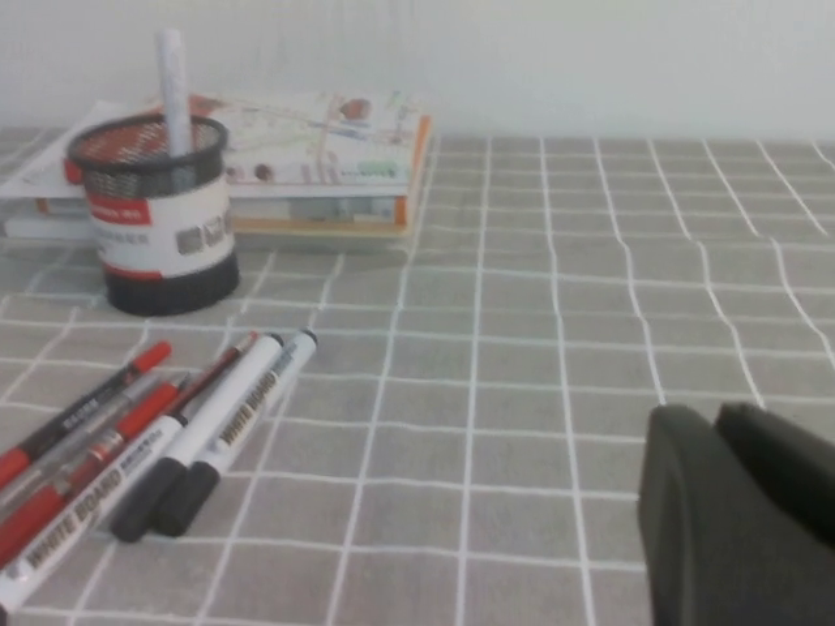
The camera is 252 mm above the work surface.
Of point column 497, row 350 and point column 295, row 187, point column 295, row 187 is higher.
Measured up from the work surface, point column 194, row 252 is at 38 mm.
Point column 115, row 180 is 86 mm above the work surface.
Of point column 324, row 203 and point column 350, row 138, point column 324, row 203 is lower.
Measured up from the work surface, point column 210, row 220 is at 54 mm.
